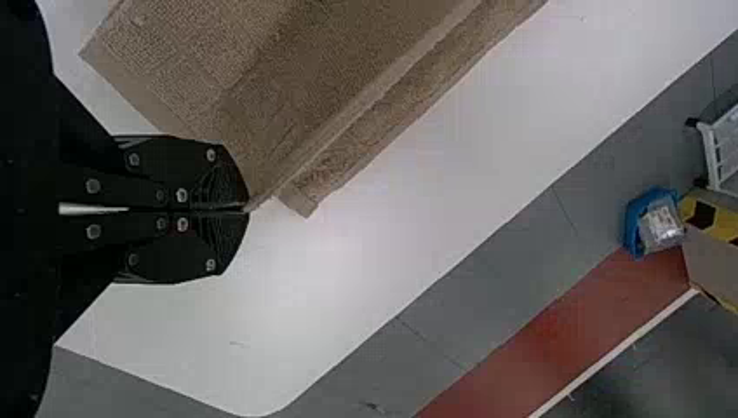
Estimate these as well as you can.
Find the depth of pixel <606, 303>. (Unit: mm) 2107
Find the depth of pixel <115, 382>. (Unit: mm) 1258
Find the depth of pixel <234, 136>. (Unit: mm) 237
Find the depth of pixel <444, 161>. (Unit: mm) 316
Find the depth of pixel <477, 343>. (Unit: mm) 1872
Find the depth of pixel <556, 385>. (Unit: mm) 2359
